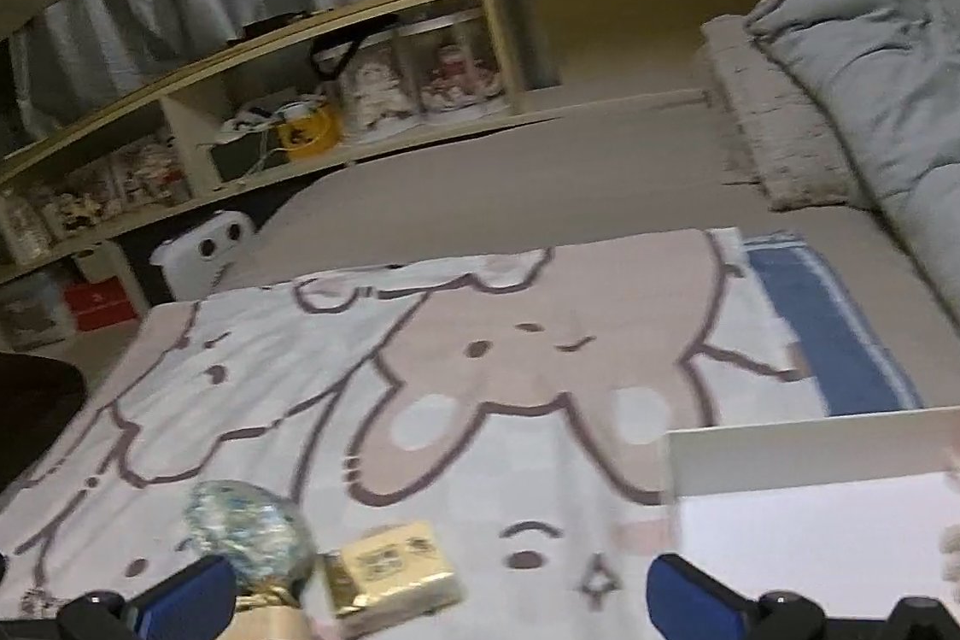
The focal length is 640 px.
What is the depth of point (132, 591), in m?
0.410
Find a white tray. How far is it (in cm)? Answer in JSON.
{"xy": [817, 459], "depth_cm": 33.0}
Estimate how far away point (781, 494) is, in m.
0.343
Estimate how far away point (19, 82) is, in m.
1.413
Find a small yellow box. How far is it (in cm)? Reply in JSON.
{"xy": [395, 566], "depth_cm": 35.8}
